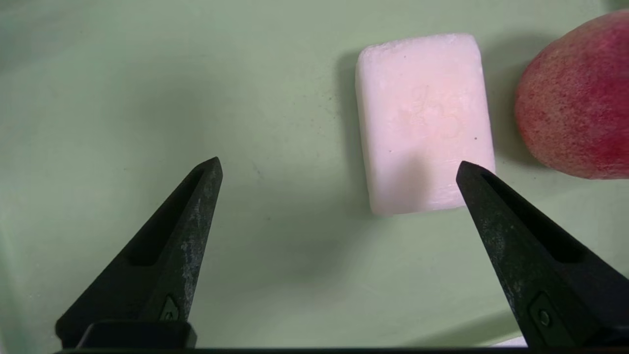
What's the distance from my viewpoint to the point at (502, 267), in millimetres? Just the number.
93
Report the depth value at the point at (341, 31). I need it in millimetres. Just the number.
179
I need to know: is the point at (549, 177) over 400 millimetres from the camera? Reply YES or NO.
NO.
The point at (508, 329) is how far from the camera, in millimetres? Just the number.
172
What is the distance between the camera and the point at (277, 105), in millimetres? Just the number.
179
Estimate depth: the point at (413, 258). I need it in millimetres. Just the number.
175
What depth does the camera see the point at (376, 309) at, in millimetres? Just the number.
175
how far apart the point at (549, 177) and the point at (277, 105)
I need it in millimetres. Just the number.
156
